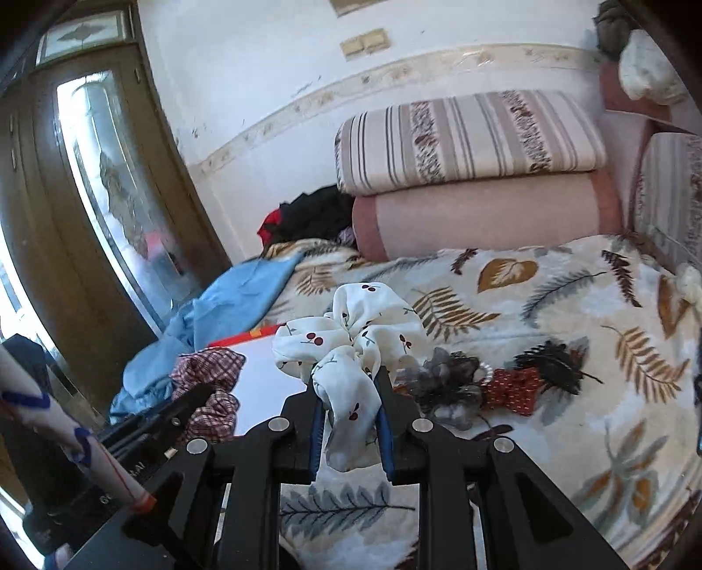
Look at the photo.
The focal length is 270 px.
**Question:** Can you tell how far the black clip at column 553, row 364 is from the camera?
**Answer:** Around 260 mm.

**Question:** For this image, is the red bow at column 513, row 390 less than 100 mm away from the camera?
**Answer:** Nope.

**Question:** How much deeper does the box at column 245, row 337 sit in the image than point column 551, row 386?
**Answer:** Around 296 mm.

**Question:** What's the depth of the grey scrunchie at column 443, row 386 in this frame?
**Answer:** Around 277 mm.

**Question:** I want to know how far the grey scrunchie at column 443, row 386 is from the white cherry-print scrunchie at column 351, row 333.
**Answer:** Around 203 mm.

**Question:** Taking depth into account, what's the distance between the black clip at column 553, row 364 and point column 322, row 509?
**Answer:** Around 327 mm.

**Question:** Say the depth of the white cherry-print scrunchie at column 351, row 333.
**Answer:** Around 121 mm.

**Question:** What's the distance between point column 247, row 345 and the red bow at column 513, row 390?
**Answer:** Around 505 mm.

